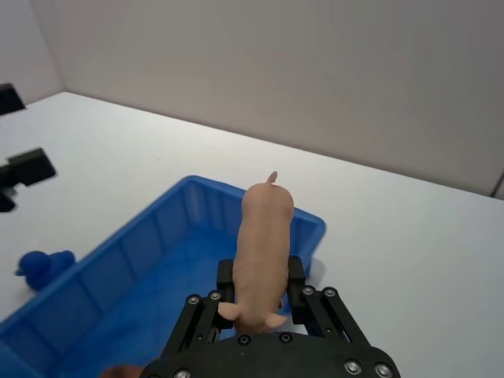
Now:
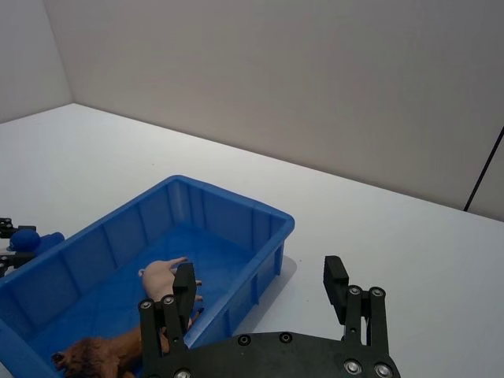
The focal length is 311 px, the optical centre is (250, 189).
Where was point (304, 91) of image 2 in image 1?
[317, 74]
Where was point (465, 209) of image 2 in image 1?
[492, 194]
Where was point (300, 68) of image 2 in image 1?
[313, 50]
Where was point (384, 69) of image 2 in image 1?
[408, 49]
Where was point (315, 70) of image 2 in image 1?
[330, 51]
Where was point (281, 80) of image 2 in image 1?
[292, 63]
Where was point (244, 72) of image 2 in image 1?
[251, 55]
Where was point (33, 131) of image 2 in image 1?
[24, 125]
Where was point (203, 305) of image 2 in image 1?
hidden
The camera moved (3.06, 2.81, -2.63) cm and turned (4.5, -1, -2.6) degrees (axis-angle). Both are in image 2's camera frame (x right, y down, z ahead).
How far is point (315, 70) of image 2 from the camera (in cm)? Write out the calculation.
Same point in image 1: (330, 51)
Lens distortion: small
Without the rotation = (330, 51) rotated by (-4.5, 1, 2.6) degrees = (339, 82)
Disparity in x = 339 - 315 = 24 px
Pixels from centre = 339 - 250 = 89 px
Depth = (focal length * move right - pixels from centre * move ahead) / disparity = (311 * 3.06 - 89 * (-2.63)) / 24 = (951.66 - (-234.07)) / 24 = 1185.73 / 24 = 49.4 cm
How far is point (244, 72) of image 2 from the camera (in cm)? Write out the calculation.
Same point in image 1: (251, 55)
Lens distortion: small
Without the rotation = (251, 55) rotated by (-4.5, 1, 2.6) degrees = (262, 83)
Disparity in x = 262 - 244 = 18 px
Pixels from centre = 262 - 250 = 12 px
Depth = (focal length * move right - pixels from centre * move ahead) / disparity = (311 * 3.06 - 12 * (-2.63)) / 18 = (951.66 - (-31.56)) / 18 = 983.22 / 18 = 54.6 cm
